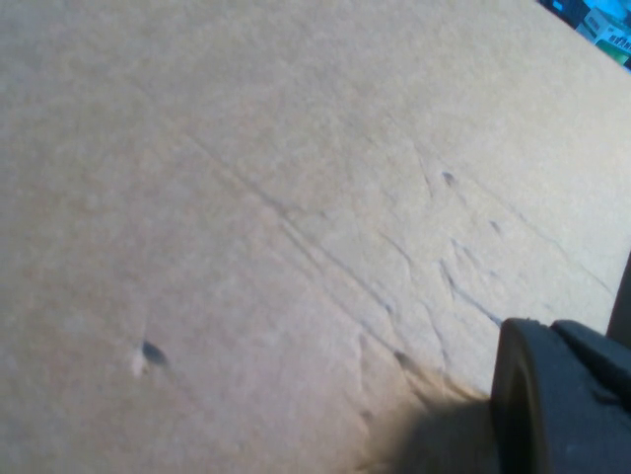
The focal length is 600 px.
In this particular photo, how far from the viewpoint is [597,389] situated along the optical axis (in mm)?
89

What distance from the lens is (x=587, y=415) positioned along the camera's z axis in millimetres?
81

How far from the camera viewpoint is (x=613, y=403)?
0.279 ft

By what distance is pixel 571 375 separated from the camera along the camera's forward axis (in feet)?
0.30

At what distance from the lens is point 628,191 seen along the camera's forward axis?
198 millimetres

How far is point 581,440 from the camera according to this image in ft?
0.24

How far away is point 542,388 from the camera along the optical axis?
86 millimetres

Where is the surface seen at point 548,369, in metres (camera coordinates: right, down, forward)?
(0.038, 0.020, 0.096)

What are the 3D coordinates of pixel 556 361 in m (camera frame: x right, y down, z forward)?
(0.041, 0.019, 0.099)

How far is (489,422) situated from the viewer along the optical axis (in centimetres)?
11.6

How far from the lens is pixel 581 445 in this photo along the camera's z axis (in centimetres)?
7.3

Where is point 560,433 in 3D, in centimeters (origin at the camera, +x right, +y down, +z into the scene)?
(3.2, 2.4, 7.6)
